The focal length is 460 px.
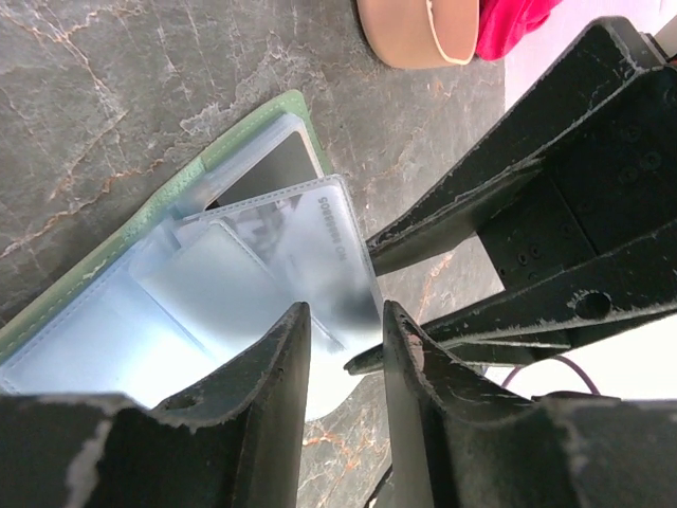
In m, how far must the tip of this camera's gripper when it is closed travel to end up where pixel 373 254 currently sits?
0.024

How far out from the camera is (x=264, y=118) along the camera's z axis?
0.189 meters

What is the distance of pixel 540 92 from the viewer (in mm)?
136

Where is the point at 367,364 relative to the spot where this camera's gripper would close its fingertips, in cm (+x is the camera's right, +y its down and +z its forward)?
(0.8, 1.8, 0.5)

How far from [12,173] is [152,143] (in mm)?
43

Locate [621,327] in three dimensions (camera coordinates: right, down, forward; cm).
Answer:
(9.1, 2.4, 14.3)

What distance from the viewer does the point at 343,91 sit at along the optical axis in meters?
0.247

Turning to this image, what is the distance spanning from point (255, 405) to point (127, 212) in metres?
0.098

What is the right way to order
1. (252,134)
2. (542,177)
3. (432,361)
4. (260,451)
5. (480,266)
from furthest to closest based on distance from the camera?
(480,266)
(252,134)
(542,177)
(432,361)
(260,451)

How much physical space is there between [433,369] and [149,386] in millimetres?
98

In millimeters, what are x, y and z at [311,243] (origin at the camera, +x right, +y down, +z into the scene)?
(-8, -3, 140)

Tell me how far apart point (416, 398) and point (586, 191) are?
104mm

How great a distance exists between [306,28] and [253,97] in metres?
0.054

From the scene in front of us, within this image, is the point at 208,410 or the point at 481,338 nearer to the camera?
the point at 208,410

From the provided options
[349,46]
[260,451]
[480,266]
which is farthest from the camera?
[480,266]

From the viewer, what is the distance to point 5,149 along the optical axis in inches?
4.52

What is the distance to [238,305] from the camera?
0.149 meters

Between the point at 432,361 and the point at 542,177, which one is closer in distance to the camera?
the point at 432,361

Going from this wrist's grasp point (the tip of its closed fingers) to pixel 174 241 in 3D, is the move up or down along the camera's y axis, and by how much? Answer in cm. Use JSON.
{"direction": "up", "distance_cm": 2.3}

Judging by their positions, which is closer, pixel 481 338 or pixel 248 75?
pixel 481 338

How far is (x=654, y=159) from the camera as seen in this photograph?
0.124 meters

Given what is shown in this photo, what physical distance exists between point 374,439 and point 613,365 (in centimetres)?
49.4

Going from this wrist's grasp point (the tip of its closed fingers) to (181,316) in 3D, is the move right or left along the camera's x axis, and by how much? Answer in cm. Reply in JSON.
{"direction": "left", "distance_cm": 5.3}

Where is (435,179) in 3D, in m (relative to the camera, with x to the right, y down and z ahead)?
(0.080, -0.062, 0.378)

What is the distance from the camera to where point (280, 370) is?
0.090 metres

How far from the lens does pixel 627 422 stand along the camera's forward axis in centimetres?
3.2

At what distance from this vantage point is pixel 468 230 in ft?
0.579
